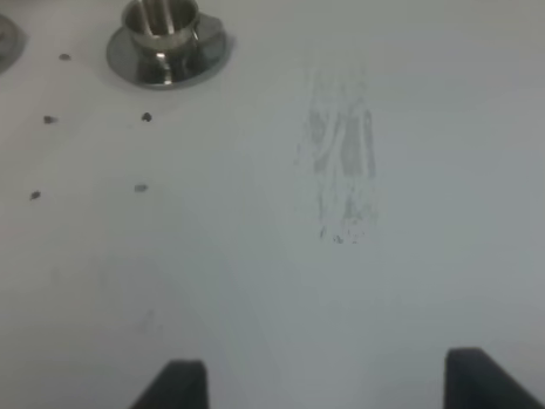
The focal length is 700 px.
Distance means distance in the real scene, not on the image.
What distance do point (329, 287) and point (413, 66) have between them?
205 millimetres

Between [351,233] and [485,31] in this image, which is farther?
[485,31]

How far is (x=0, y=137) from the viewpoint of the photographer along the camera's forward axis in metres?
0.51

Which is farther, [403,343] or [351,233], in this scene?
[351,233]

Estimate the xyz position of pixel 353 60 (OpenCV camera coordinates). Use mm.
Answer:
(61, -109, 535)

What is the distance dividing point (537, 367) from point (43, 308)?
0.27m

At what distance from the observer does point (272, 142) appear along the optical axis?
0.49 meters

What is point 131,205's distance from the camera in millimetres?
457

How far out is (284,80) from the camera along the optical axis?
53.0 centimetres

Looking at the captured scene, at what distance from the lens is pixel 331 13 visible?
1.887ft

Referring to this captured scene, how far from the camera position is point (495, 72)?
0.52 m

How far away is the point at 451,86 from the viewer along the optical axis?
511 millimetres

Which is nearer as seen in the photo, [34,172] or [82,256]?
[82,256]

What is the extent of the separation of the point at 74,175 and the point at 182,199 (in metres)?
0.08

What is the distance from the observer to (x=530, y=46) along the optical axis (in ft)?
1.74

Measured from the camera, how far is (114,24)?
1.919 ft

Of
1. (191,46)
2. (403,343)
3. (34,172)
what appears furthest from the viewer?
(191,46)

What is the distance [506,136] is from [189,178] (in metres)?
0.21

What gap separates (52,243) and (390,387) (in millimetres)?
223

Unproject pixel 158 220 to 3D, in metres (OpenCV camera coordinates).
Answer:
(-0.072, 0.010, 0.448)

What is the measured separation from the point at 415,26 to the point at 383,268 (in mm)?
233

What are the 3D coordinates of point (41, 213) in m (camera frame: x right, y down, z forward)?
(-0.147, 0.006, 0.457)

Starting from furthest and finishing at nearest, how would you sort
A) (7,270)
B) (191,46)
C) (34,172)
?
(191,46) > (34,172) > (7,270)
